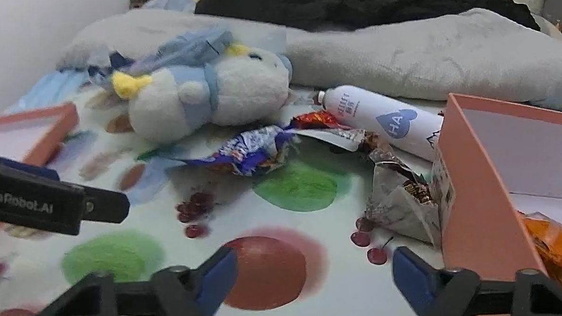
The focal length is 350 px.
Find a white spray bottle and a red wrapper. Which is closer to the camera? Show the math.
White spray bottle: at (412, 129), depth ≈ 41.5 cm
Red wrapper: at (318, 119), depth ≈ 46.5 cm
Depths: 41.5 < 46.5
Answer: white spray bottle
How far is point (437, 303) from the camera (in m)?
0.074
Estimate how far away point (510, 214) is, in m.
0.179
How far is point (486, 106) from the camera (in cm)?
32.9
